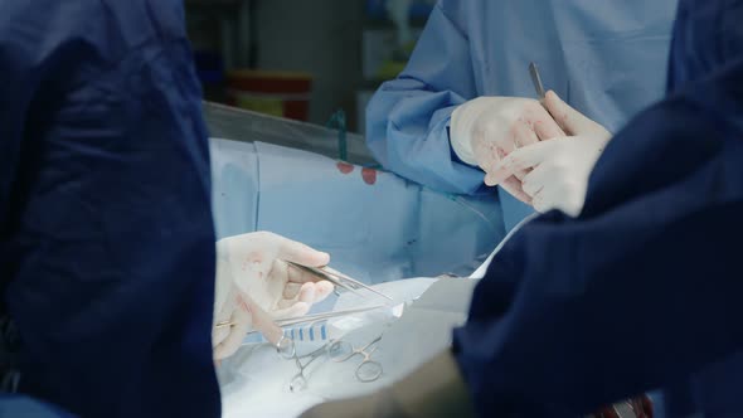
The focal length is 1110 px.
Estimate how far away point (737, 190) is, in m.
0.740
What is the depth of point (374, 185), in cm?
139.8
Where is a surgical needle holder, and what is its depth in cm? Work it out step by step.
Location: (338, 278)
Edge pixels: (287, 261), (392, 299)
Size in the image = sqrt((392 - 287)^2 + (299 - 261)^2) = 112 px
Real size: about 12.2 cm
Distance = focal length * real size / size in the image = 1110 * 12.2 / 112 = 120.9 cm
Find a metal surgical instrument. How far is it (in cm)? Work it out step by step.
Location: (309, 317)
Edge pixels: (215, 327), (383, 306)
Size in the image = sqrt((383 - 215)^2 + (327 - 306)^2) = 169 px
Real size: about 17.5 cm
Distance = focal length * real size / size in the image = 1110 * 17.5 / 169 = 114.9 cm
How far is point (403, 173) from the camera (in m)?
1.418
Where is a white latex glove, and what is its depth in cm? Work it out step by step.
Location: (262, 286)
Edge pixels: (212, 336), (304, 244)
Size in the image = sqrt((304 - 212)^2 + (336 - 244)^2) = 130 px
Real size: about 13.7 cm
Distance = focal length * real size / size in the image = 1110 * 13.7 / 130 = 117.0 cm
